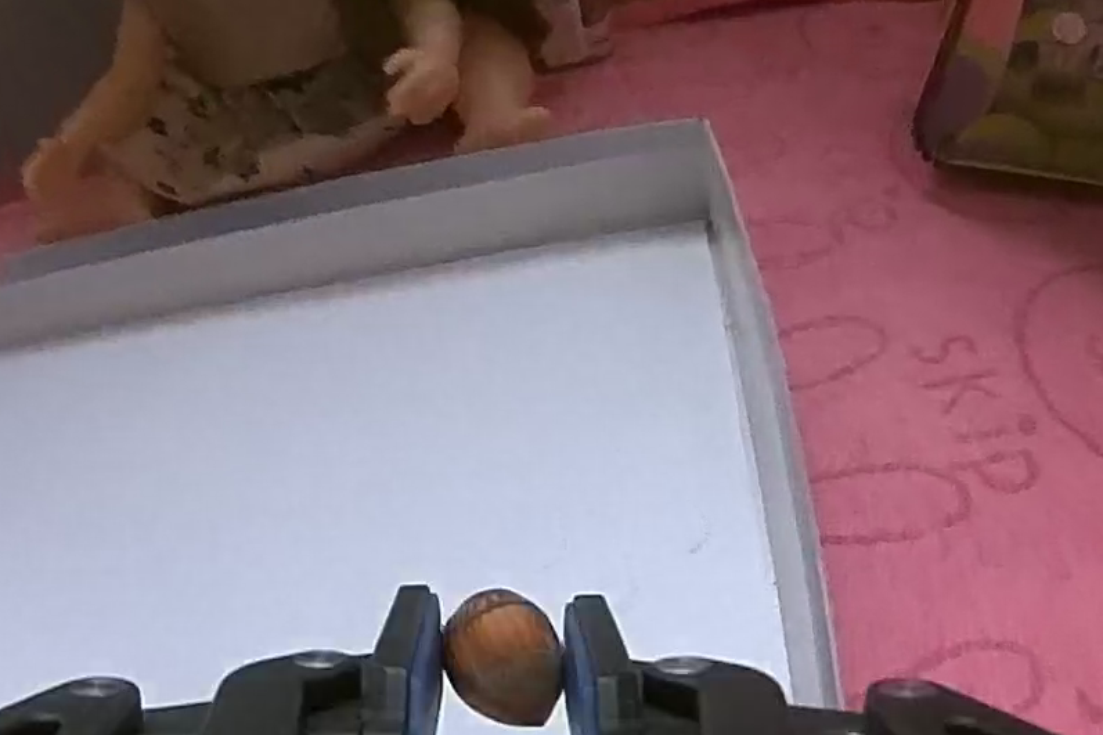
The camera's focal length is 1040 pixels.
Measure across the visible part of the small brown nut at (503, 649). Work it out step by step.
Real size ≈ 1.8 cm
Edges: (503, 590), (503, 724)
Apparent size = 724 − 590 = 134 px
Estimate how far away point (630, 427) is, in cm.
25.2
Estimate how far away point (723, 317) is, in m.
0.274
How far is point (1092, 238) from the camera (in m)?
0.262
